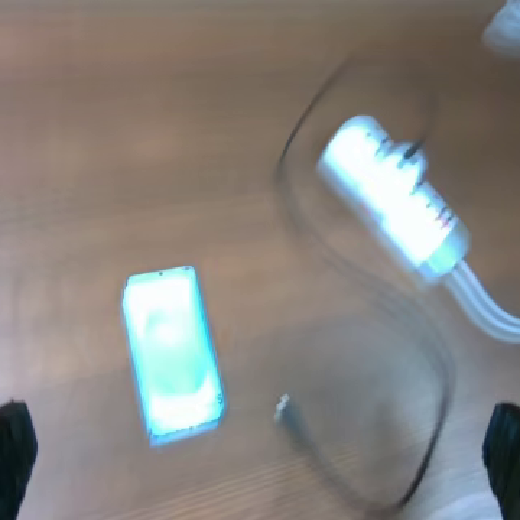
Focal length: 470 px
Give the along-axis distance from the fingertip plane to the phone. Answer in inches.
11.4 in.
I need to center on the phone. Shift left or right?
Left.
